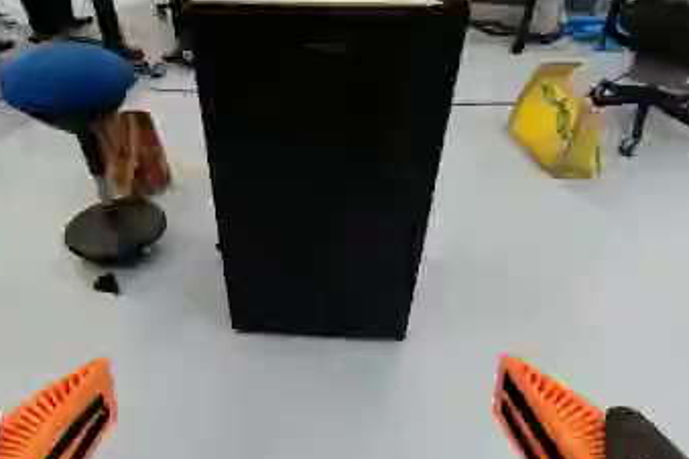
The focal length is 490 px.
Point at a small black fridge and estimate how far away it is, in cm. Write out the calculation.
Pixel: (328, 163)
Endpoints: (208, 166), (437, 166)
Span in pixels = 437 - 208 = 229 px
Physical span ≈ 44.3 cm
Depth = focal length × physical span / span in pixels = 490 × 44.3 / 229 = 94.8 cm
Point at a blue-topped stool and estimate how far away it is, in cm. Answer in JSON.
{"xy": [66, 82], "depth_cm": 110.1}
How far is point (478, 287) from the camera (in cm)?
139.3
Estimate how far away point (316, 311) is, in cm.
119.4
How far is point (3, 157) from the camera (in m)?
2.031
